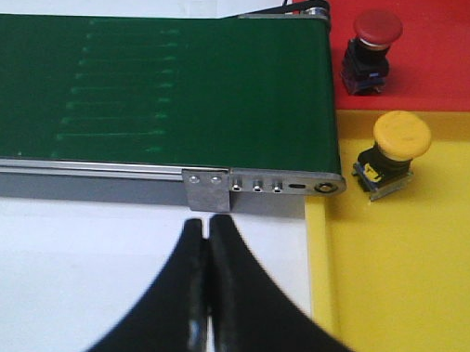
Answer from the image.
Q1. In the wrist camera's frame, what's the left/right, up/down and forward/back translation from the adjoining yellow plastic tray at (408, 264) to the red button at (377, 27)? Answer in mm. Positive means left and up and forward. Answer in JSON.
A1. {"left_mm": 11, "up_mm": 183, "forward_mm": 31}

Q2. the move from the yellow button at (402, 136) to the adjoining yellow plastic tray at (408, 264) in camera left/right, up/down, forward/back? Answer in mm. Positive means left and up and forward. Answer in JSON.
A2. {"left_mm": -15, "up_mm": -96, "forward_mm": 26}

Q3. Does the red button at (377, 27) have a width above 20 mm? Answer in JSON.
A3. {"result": true}

